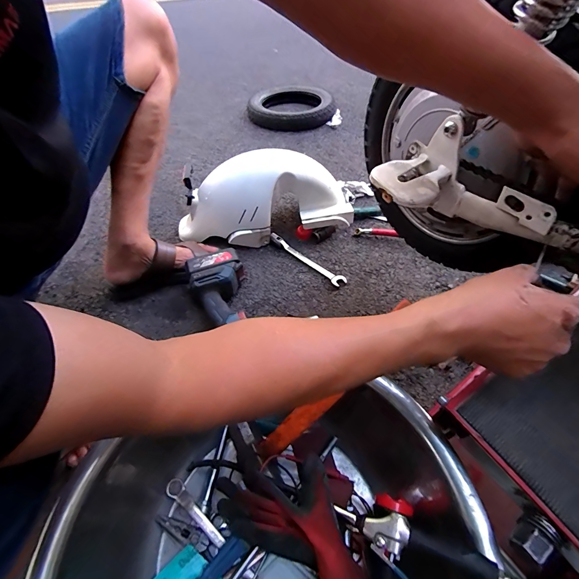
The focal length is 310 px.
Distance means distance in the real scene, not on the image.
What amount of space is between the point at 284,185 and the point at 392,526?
61.1 cm

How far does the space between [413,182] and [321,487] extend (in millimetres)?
373

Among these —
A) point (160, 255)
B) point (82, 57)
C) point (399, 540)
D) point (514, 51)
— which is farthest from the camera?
point (160, 255)

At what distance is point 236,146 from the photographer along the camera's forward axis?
3.666 ft

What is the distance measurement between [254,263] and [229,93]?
114.0 centimetres

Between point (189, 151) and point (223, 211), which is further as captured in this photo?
point (189, 151)

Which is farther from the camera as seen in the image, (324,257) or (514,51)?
(324,257)

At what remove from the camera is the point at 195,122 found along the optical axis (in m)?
1.263

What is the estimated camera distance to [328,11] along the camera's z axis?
252mm

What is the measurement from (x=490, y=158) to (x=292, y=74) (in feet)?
5.184

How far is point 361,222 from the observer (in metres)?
0.825

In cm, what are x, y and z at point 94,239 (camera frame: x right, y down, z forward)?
(-49.9, -12.7, 79.6)

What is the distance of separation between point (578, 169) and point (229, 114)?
1295 mm

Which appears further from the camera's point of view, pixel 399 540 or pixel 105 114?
pixel 105 114

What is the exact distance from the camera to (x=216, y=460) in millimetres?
433

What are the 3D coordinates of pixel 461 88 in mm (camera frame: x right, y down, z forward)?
(149, -175, 271)

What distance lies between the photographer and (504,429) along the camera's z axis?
0.295m

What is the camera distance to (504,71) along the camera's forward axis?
0.249 metres

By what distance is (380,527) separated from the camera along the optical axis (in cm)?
30.9

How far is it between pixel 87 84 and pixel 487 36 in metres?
0.525

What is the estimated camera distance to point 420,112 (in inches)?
17.94

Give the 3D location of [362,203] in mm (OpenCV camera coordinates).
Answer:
(206, -245, 882)

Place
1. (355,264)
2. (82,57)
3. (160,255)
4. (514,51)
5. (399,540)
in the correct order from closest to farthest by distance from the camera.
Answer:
1. (514,51)
2. (399,540)
3. (82,57)
4. (160,255)
5. (355,264)
